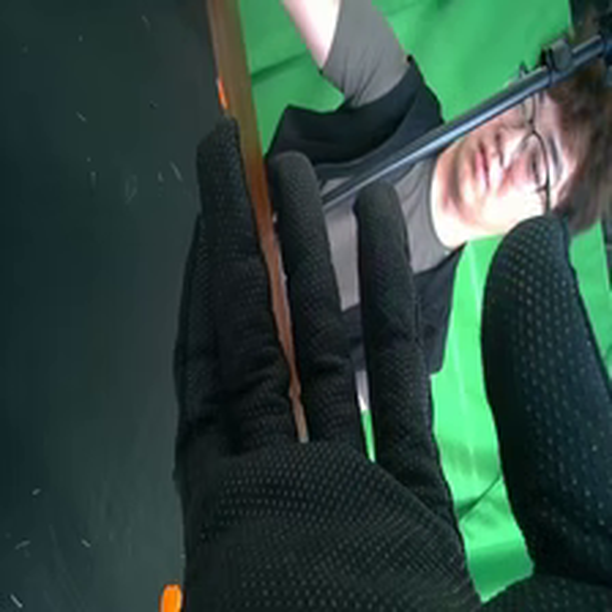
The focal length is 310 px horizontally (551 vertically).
From where the camera stands, is pixel (148, 539) or pixel (143, 107) closer? Answer: pixel (148, 539)
distance from pixel (493, 523) to pixel (148, 449)? Answer: 1513 mm
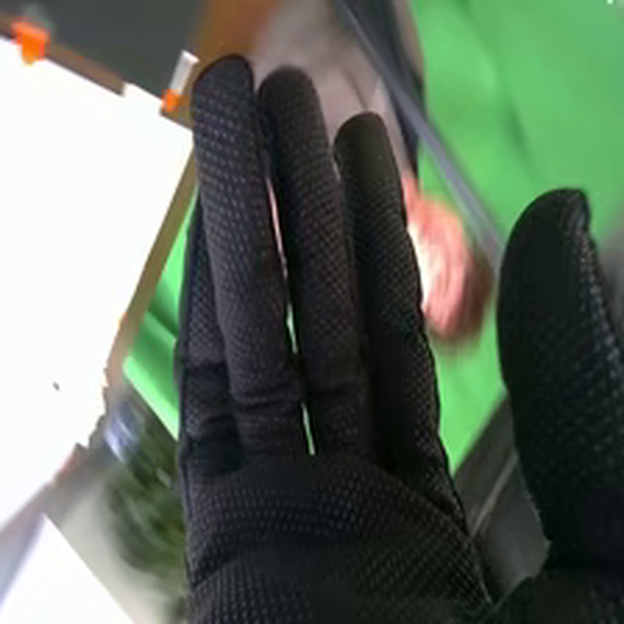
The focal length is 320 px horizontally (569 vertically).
From where the camera stands, is pixel (62, 45) or pixel (469, 126) closer? Answer: pixel (62, 45)
distance from pixel (469, 126) to pixel (511, 129)? Answer: 152 mm
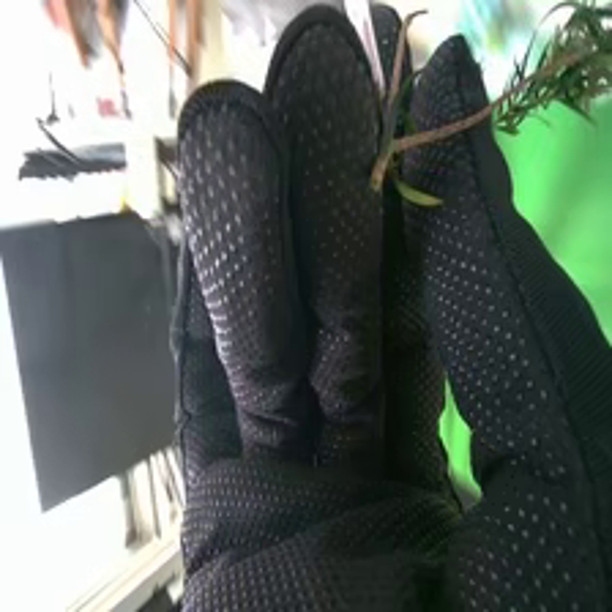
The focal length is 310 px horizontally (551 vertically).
distance from pixel (572, 181) to pixel (151, 170)? Answer: 1331 mm
